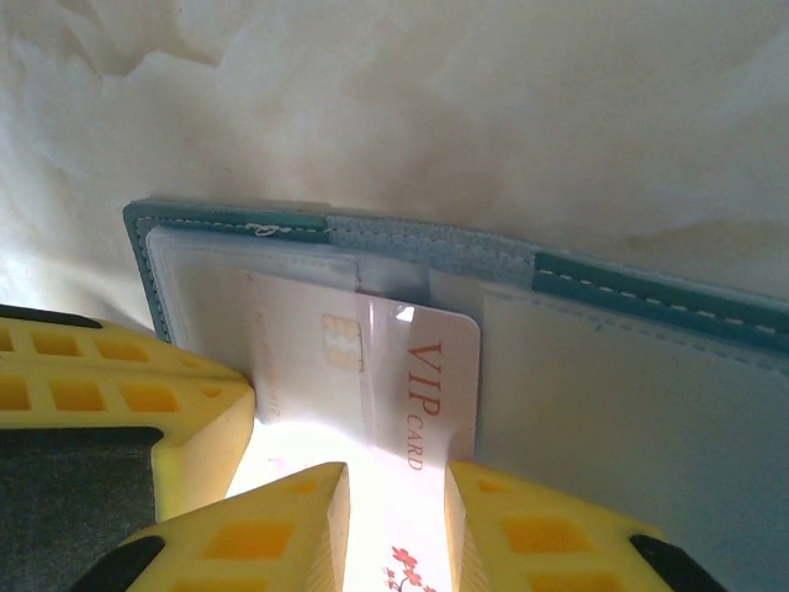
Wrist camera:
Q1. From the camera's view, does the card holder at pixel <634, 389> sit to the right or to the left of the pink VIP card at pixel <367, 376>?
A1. right

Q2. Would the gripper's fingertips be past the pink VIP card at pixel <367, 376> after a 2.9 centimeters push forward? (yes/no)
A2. yes

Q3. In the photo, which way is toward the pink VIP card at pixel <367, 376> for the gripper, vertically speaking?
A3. up

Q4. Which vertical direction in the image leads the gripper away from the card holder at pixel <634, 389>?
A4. down

